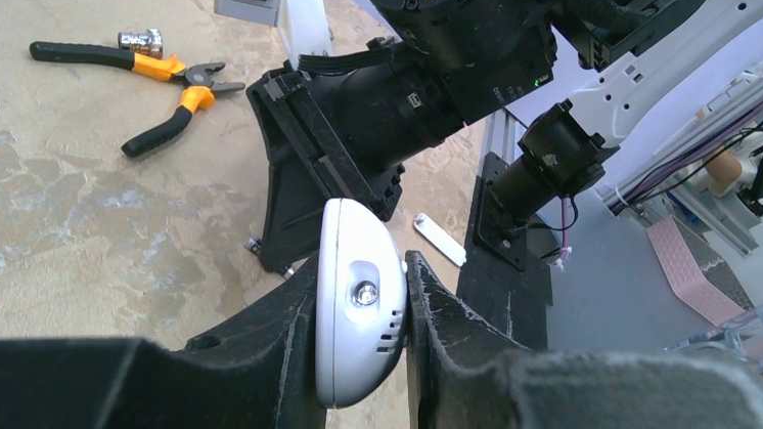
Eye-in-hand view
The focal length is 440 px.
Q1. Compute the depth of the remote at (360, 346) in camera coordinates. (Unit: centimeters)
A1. 8.9 centimeters

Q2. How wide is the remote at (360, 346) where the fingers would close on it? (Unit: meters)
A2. 0.019 meters

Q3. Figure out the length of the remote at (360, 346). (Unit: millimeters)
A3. 41 millimeters

